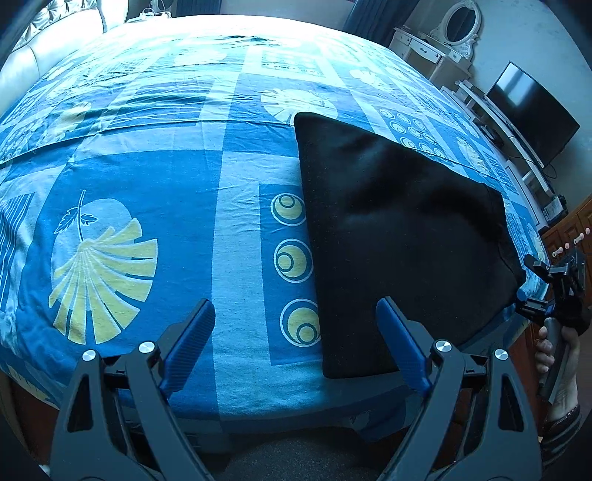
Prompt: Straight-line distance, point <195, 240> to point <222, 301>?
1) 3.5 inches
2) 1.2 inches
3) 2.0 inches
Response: 3

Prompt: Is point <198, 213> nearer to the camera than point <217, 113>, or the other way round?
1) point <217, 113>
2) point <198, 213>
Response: 2

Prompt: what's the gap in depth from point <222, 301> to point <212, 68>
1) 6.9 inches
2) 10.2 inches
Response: 1

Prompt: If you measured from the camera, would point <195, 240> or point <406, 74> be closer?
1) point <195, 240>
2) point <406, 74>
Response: 1

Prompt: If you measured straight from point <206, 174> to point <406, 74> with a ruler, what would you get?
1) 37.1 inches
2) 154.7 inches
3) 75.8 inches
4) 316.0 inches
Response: 1

